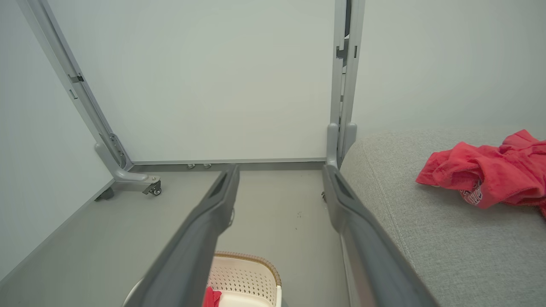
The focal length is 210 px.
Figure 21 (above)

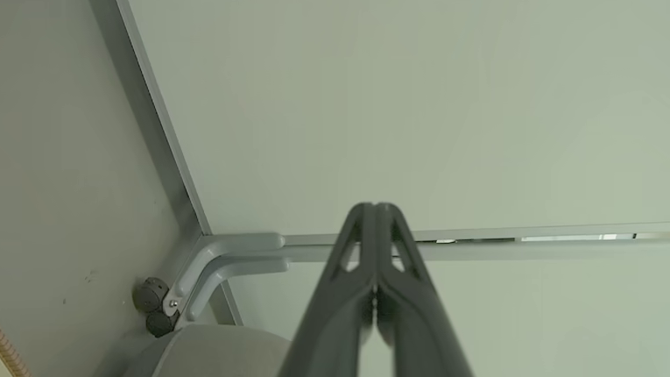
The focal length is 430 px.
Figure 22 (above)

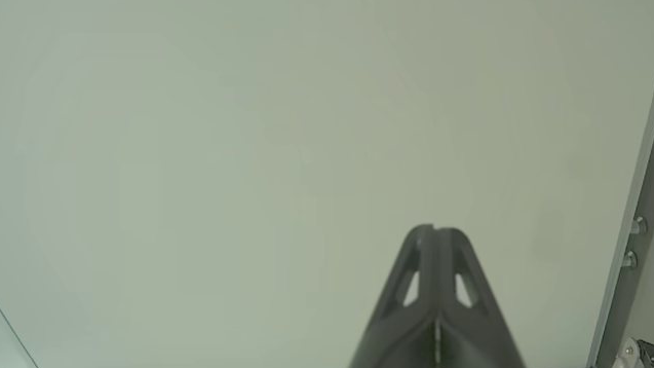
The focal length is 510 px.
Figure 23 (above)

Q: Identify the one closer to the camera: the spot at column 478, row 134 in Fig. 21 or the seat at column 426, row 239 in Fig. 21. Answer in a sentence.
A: I'd say the seat at column 426, row 239 in Fig. 21.
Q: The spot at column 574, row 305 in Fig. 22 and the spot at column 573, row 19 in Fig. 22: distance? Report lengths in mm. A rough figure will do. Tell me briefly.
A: Looks like 645 millimeters.
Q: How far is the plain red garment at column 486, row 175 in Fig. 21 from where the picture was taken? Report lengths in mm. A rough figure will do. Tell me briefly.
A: Approximately 224 millimeters.
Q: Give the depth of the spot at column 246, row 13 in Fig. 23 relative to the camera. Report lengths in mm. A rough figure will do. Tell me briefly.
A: Roughly 718 millimeters from the viewpoint.
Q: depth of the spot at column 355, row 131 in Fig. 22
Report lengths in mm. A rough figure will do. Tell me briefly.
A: Depth: 782 millimeters.
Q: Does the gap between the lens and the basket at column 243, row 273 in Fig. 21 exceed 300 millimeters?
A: Yes.
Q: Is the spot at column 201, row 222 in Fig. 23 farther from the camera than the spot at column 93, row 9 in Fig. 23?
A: Yes.
